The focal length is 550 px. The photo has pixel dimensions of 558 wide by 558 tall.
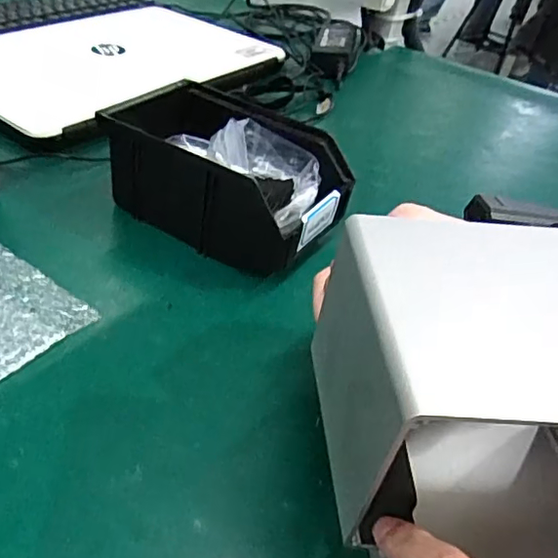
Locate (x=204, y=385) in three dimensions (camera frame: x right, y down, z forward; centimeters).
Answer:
(-4.6, 6.3, 31.8)

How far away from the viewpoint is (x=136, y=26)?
0.702 metres

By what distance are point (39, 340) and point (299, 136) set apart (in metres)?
0.245

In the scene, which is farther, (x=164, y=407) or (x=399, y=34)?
(x=399, y=34)

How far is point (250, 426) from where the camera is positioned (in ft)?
0.989

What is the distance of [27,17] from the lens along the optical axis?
691 mm

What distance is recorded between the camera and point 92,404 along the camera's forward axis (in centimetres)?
29.0

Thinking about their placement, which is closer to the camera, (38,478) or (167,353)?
(38,478)

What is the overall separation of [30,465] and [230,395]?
0.375 ft

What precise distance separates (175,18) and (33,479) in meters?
0.678

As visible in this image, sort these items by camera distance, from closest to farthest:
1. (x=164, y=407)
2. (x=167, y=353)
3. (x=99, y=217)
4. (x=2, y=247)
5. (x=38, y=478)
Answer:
(x=38, y=478), (x=164, y=407), (x=167, y=353), (x=2, y=247), (x=99, y=217)

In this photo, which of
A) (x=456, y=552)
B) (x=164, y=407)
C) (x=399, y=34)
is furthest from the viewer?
(x=399, y=34)

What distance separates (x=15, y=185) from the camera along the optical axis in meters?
0.437

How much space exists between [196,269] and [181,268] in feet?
0.035

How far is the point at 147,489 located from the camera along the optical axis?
262 millimetres

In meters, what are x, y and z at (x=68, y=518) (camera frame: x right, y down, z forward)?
(-0.099, 0.113, 0.243)

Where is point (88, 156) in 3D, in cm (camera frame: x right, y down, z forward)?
(-17.0, -10.7, 47.0)

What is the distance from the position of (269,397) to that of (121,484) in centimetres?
9.8

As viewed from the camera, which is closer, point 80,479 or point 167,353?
point 80,479

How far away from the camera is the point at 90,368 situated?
1.007ft

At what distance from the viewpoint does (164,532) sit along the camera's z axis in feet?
0.815

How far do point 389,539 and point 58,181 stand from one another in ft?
1.237

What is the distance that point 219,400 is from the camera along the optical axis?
312 millimetres
